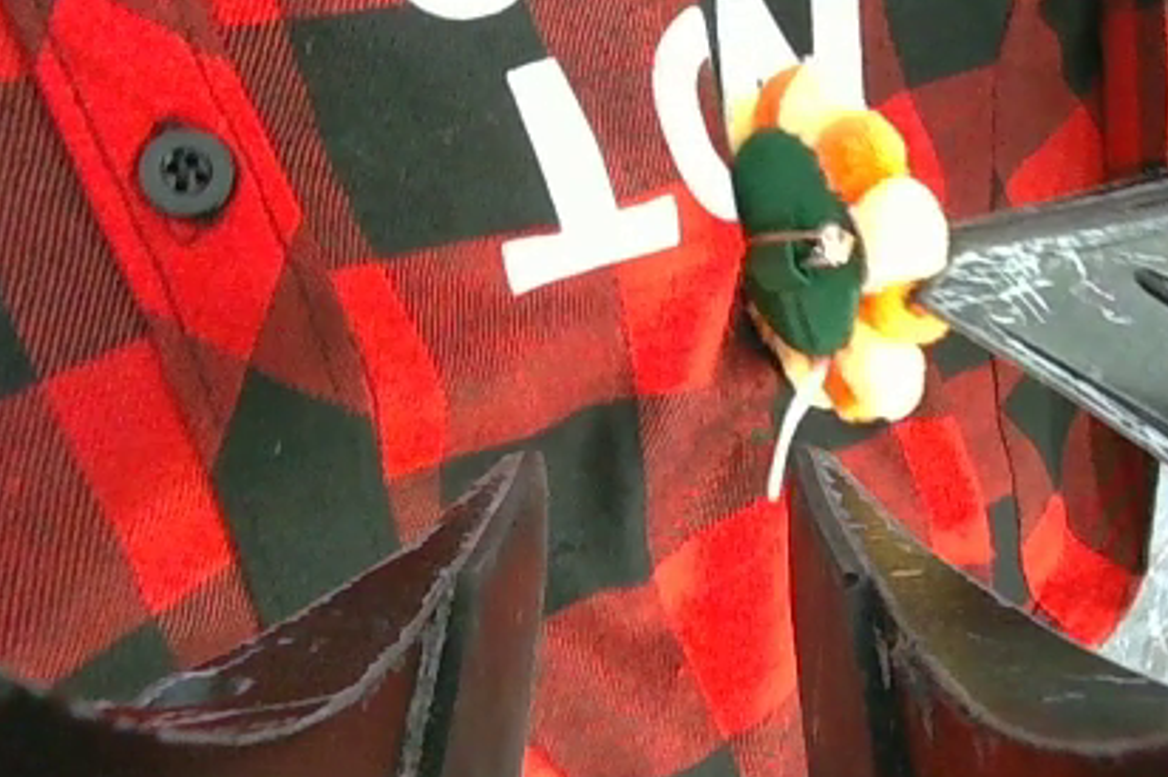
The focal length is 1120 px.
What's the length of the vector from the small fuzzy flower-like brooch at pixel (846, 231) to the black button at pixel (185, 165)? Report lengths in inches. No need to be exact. 4 inches
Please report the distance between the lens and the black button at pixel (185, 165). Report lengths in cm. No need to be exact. 15 centimeters
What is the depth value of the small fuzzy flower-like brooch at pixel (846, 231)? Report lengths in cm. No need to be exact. 18 centimeters
